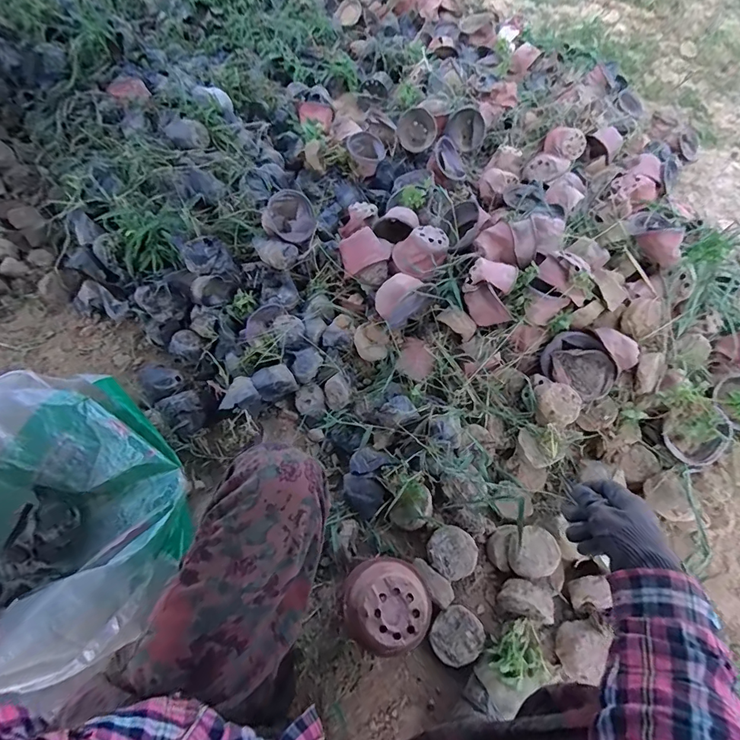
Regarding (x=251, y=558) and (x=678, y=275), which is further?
(x=678, y=275)

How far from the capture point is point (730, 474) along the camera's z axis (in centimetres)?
75.4

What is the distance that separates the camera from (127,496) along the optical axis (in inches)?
25.62

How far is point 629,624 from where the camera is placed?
328 mm

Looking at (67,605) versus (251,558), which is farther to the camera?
(67,605)

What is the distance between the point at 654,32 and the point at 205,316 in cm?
208.7

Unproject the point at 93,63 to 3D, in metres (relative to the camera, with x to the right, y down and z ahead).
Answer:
(-0.712, -0.790, 1.083)

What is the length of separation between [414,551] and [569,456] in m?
0.334

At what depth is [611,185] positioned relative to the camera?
3.128ft

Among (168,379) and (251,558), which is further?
(168,379)

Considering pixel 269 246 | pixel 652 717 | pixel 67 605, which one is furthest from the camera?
pixel 269 246

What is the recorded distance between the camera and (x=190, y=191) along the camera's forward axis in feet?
3.117

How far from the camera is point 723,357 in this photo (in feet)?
2.701

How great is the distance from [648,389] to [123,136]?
132.5 cm

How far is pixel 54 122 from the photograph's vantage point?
1059 mm

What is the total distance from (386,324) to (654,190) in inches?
29.44

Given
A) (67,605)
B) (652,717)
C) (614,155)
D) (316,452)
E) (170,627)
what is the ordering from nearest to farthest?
(652,717), (170,627), (67,605), (316,452), (614,155)

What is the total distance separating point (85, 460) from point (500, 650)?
0.681 m

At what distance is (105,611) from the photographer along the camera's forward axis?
508mm

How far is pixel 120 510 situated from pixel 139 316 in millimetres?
398

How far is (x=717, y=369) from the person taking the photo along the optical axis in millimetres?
826

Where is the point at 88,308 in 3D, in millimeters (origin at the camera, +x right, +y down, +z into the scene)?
(-595, -130, 886)

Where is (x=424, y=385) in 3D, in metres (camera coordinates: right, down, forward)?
(0.102, 0.029, 0.778)
